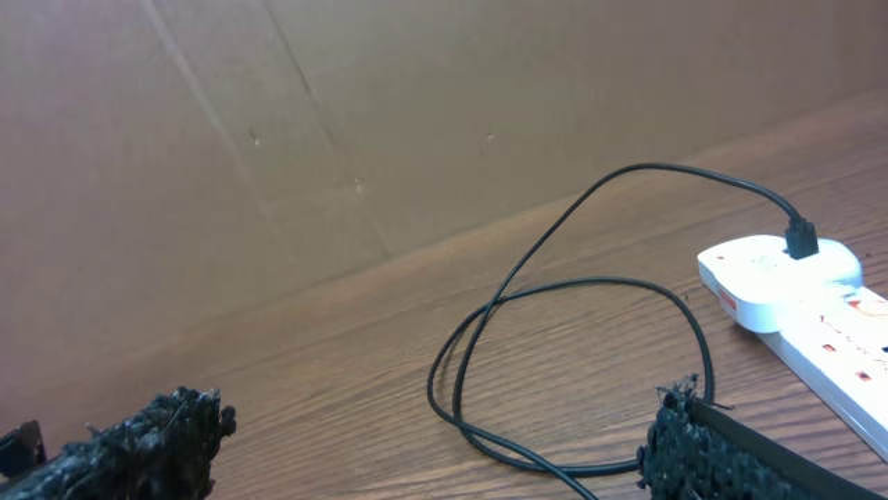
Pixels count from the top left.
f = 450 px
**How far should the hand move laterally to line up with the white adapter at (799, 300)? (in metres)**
About 0.205 metres right, I think.

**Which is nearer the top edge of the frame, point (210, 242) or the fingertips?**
Point (210, 242) is nearer the top of the frame than the fingertips.

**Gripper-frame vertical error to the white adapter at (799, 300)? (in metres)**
The gripper should go 0.062 metres down.

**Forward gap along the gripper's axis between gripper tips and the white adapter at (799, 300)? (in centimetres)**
About 15.0 centimetres along the axis.

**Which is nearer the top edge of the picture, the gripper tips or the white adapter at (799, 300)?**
The white adapter at (799, 300) is closer to the top edge than the gripper tips.

